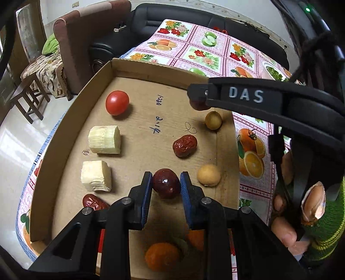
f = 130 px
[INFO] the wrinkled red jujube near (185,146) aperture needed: 3.2 cm
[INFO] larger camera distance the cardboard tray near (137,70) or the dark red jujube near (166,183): the cardboard tray
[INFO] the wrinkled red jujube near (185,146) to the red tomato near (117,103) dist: 9.9 cm
